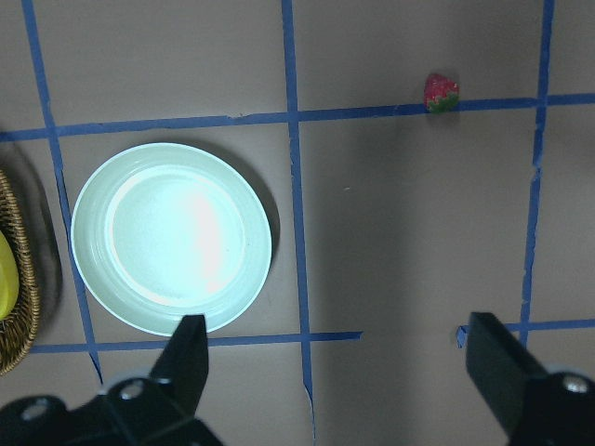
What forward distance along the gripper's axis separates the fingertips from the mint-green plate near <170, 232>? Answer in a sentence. Ignoring sideways offset, the mint-green plate near <170, 232> is ahead of the fingertips along the approach axis by 28.2 centimetres.
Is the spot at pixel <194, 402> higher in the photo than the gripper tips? No.
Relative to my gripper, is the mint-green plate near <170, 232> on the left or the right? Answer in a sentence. Relative to my fingers, the mint-green plate near <170, 232> is on my left.
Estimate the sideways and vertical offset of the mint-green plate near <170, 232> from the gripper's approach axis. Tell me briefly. The gripper should go 15.6 centimetres left and 3.2 centimetres down.
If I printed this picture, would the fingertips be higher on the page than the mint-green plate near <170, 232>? No.
